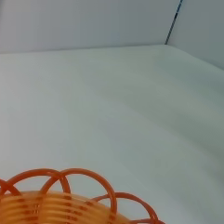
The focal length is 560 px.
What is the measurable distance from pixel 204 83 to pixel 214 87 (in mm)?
16

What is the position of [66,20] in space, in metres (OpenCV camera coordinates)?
(-0.054, -0.109, 0.699)

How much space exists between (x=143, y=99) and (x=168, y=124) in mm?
59

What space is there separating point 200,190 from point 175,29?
491mm

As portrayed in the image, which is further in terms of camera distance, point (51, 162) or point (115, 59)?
point (115, 59)

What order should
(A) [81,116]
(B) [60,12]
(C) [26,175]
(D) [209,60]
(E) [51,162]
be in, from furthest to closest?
(D) [209,60], (B) [60,12], (A) [81,116], (E) [51,162], (C) [26,175]

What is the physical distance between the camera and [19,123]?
0.493m

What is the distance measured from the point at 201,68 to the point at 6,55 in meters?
0.338

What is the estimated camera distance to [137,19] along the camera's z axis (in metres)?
0.827

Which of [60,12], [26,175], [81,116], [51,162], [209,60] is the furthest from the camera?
[209,60]

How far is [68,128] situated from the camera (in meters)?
0.512

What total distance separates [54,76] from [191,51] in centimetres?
35.6

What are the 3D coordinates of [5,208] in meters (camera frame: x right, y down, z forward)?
(-0.058, 0.053, 0.317)

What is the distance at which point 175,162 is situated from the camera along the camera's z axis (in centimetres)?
51.6

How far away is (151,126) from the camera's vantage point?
1.907 feet

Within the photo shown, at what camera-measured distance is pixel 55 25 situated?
687 mm

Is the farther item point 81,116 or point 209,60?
point 209,60

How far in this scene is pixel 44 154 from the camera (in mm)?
454

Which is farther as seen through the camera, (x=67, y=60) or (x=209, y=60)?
(x=209, y=60)

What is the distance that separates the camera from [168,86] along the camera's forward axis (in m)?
0.726

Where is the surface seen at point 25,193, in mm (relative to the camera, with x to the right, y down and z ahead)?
(-49, 47, 329)

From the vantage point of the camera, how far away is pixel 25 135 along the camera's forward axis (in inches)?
18.73

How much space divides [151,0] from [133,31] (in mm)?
51
